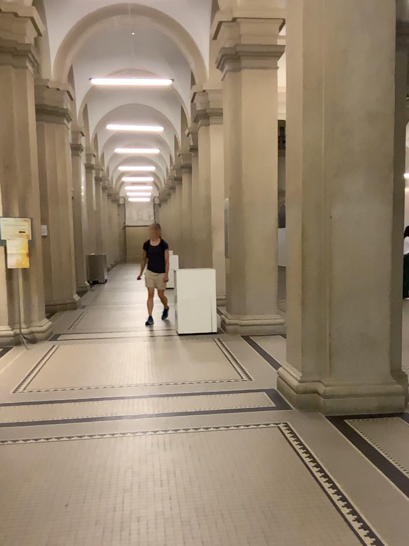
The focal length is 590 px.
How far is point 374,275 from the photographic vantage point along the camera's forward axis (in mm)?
4845

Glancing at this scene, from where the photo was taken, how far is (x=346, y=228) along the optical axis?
4796 mm

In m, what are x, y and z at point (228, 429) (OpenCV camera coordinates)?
(0.18, 1.19, 4.43)

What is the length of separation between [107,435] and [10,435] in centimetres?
73

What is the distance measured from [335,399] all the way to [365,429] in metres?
0.46

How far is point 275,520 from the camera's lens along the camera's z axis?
2975 millimetres

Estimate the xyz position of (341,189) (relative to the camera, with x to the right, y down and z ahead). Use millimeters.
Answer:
(1119, -680, 4810)

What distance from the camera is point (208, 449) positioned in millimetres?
4026

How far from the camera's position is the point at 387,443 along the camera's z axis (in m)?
4.04

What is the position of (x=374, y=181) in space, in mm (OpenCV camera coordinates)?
(1393, -749, 4820)

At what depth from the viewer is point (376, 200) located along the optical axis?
4820mm

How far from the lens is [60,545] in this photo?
2775 mm

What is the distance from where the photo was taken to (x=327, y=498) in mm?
3205

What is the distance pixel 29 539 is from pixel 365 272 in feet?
10.6

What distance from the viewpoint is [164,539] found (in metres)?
2.80
